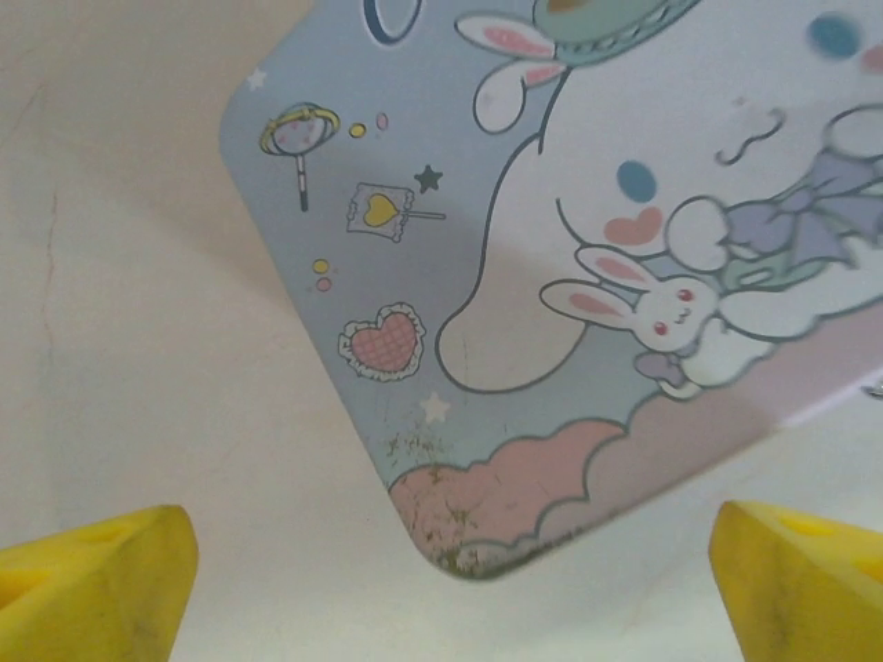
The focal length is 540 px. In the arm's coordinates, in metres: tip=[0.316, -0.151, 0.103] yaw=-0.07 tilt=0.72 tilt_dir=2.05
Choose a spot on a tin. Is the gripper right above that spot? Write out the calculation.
Tin: at (552, 275)
Spot straight below the gripper: (472, 519)
Error right in the image ~ 0.018 m
Error up in the image ~ 0.045 m
Image right, in the arm's axes = (cos(yaw), sin(yaw)) = (cos(-0.07), sin(-0.07)) = (0.998, -0.070)
Image up, in the arm's axes = (-sin(yaw), cos(yaw)) = (0.070, 0.998)
Move = error right * image right + error up * image up = 0.018 * (0.998, -0.070) + 0.045 * (0.070, 0.998) = (0.021, 0.044) m
Target = tip + move = (0.316, -0.151) + (0.021, 0.044) = (0.337, -0.107) m
Distance to move = sqrt(0.021**2 + 0.044**2) = 0.049 m
Lined up (within 0.02 m)? 0.049 >= 0.02, so no
